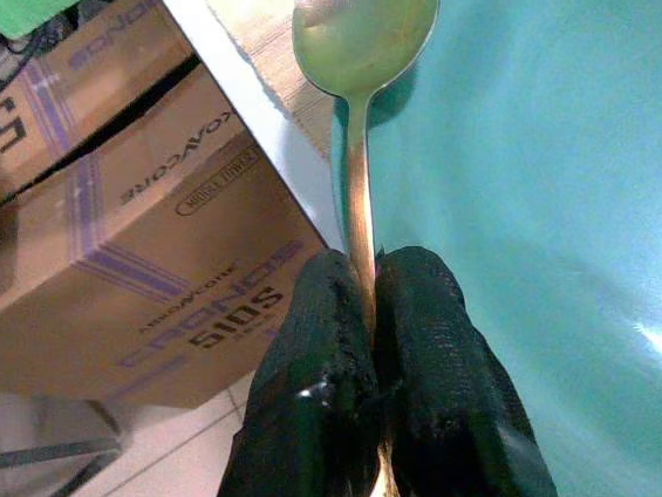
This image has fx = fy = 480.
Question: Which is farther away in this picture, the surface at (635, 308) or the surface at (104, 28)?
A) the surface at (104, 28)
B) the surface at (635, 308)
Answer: A

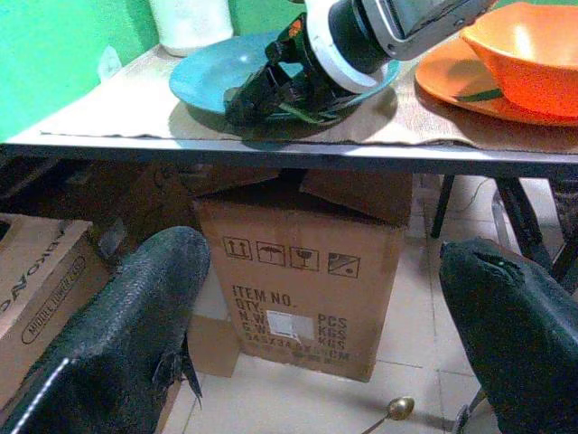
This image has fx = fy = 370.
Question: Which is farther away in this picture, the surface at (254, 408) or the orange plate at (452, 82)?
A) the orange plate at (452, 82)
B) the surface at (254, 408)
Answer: B

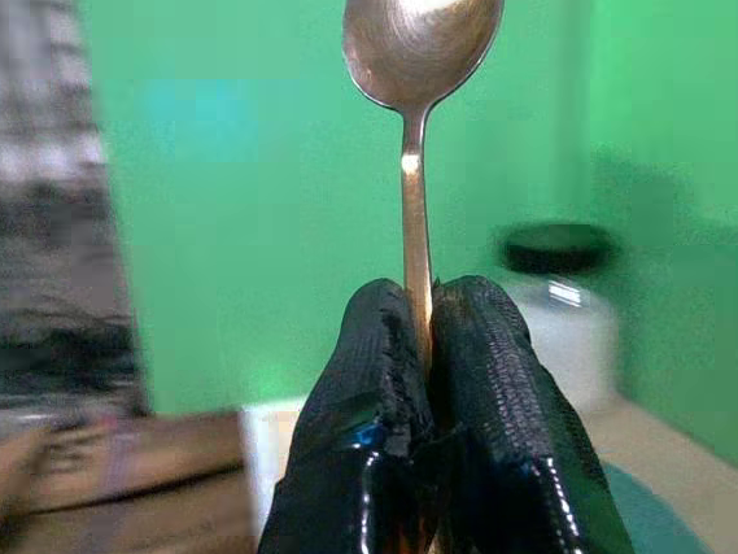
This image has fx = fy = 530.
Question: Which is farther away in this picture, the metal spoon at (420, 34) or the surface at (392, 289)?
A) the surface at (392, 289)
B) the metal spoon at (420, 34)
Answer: B

